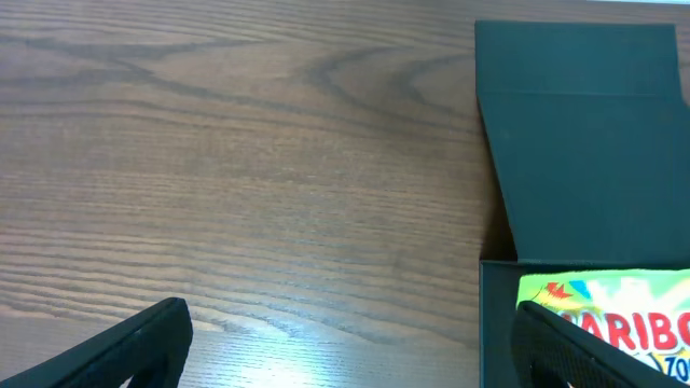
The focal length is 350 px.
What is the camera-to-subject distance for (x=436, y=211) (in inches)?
13.09

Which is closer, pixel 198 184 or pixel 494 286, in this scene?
pixel 494 286

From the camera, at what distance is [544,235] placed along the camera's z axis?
255 millimetres

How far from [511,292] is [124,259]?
35.9cm

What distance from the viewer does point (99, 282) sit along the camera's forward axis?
0.33m

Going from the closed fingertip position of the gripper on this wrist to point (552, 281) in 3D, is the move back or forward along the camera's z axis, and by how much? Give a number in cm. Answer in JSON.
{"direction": "forward", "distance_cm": 15.8}

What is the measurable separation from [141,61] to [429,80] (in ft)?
0.97

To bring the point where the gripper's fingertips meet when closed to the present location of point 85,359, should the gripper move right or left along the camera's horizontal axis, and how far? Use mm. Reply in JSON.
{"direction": "left", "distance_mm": 45}

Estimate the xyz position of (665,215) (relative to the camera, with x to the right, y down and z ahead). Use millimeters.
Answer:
(243, 15, 266)

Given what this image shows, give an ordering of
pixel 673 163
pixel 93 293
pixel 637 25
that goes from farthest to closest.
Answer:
pixel 637 25
pixel 93 293
pixel 673 163

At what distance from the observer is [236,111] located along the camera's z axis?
1.149 feet

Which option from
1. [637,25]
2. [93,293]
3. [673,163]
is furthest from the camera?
[637,25]

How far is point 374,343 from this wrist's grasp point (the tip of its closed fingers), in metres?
0.24

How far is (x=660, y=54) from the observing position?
0.35 meters

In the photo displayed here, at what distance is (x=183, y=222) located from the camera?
1.100 feet

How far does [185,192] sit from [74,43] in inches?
8.08

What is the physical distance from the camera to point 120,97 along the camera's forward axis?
355mm

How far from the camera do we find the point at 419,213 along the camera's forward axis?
0.33 m

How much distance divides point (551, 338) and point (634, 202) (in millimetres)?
268

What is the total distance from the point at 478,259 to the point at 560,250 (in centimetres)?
8.6

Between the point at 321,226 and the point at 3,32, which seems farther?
the point at 3,32

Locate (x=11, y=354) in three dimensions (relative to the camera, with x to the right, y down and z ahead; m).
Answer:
(-0.312, 0.147, 0.322)

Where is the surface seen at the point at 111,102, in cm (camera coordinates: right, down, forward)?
(-24.3, -9.4, 35.4)

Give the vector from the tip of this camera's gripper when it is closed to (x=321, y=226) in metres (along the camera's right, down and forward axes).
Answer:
(-0.025, -0.003, 0.237)

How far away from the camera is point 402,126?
1.131ft

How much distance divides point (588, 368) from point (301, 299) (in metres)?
0.28
